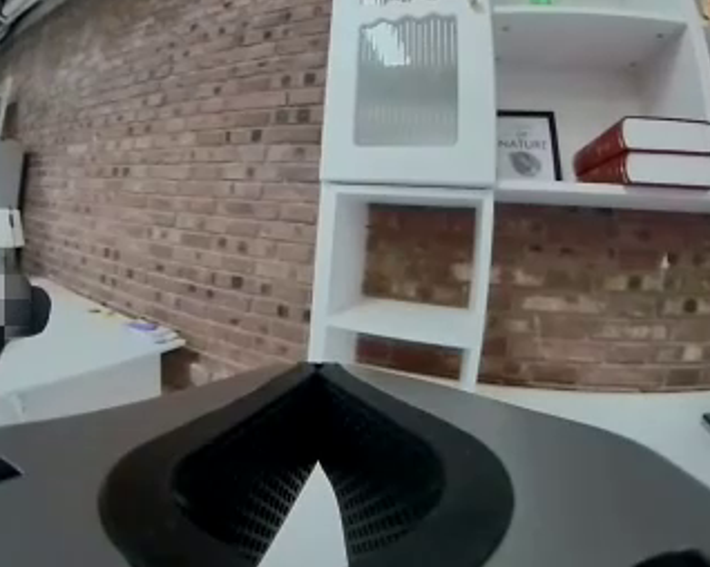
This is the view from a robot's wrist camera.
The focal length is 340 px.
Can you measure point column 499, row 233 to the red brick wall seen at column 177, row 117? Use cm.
114.1
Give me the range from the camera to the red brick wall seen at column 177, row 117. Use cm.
103.2
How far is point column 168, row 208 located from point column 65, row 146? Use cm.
93.2
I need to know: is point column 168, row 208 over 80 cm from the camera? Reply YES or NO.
YES
